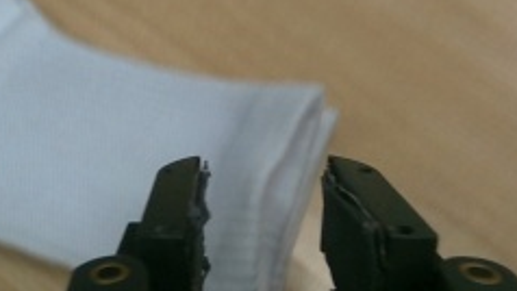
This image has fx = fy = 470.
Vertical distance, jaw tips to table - 3.4 centimeters
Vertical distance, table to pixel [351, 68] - 0.0 centimeters
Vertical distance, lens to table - 14.1 centimeters
